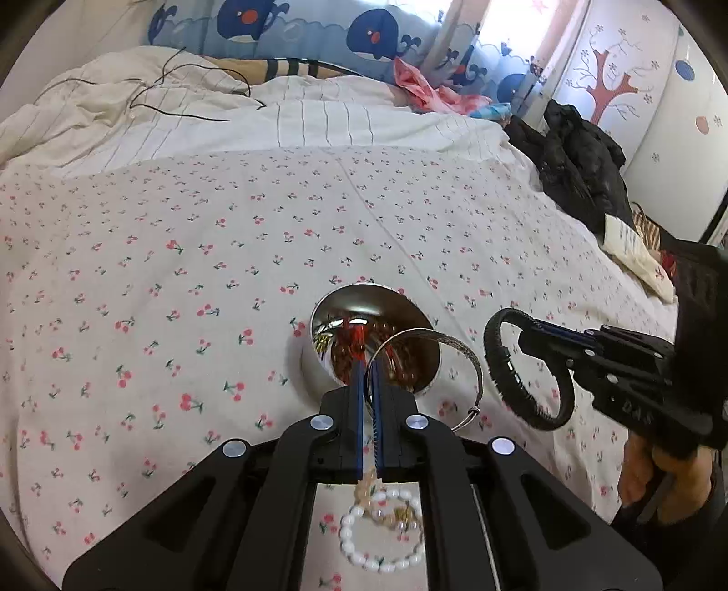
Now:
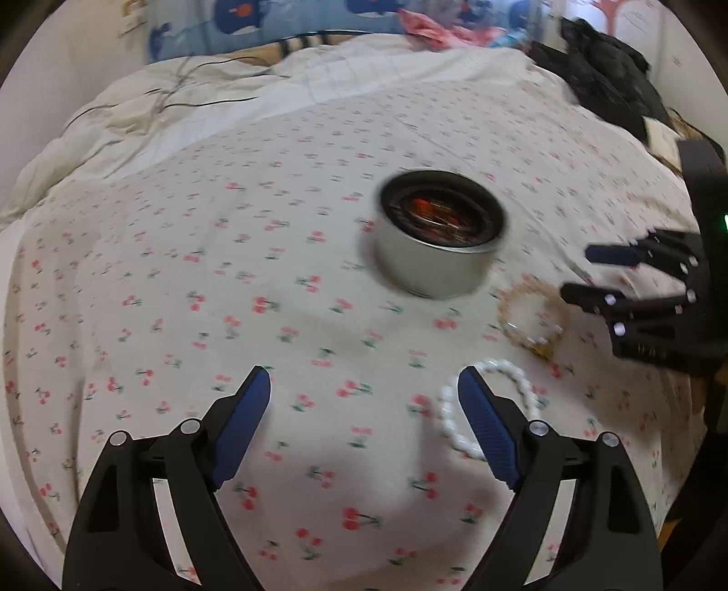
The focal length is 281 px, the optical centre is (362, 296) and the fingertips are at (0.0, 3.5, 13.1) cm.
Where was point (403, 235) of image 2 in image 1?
[322, 366]
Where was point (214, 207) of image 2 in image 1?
[150, 264]
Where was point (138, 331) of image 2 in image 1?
[68, 391]
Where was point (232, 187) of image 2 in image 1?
[172, 242]
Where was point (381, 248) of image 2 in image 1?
[305, 362]
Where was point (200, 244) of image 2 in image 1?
[130, 310]
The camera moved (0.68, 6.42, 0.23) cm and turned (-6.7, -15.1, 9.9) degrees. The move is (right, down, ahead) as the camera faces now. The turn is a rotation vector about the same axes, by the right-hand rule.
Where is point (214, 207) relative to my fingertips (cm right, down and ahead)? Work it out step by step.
Match in image 1: (150, 264)
Lens distortion: too large to triangulate
Depth ≈ 24.9 cm
Right of the camera ≈ -15.2 cm
Down from the camera ≈ -9.1 cm
From the fingertips = (right, down, depth) - fingertips = (-15.2, -9.1, 24.9) - (0.0, 3.5, 13.1) = (-15.2, -12.6, 11.8) cm
Between the fingers? no
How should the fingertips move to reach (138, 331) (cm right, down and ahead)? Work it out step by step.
Match in image 1: (68, 391)
Lens distortion: too large to triangulate
Depth ≈ 17.7 cm
Right of the camera ≈ -18.6 cm
Down from the camera ≈ 3.0 cm
From the fingertips = (right, down, depth) - fingertips = (-18.6, 3.0, 17.7) - (0.0, 3.5, 13.1) = (-18.6, -0.5, 4.6) cm
Between the fingers? no
